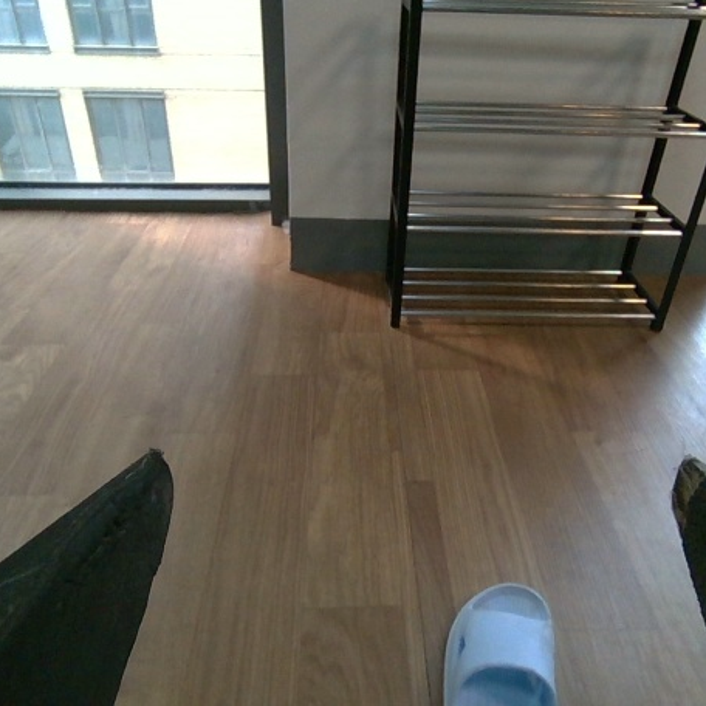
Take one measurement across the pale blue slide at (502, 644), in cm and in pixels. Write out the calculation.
Actual size ≈ 9.8 cm
Edges: (448, 644), (553, 644)
Size in the image = 553 − 448 = 105 px
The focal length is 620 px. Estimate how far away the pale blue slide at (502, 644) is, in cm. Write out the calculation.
Depth = focal length × actual size / size in the image = 620 × 9.8 / 105 = 57.9 cm
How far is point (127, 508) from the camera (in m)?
0.08
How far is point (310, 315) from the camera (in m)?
1.13
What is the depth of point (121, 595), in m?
0.08
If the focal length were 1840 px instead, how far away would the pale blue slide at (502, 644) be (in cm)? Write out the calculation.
Depth = focal length × actual size / size in the image = 1840 × 9.8 / 105 = 171.7 cm
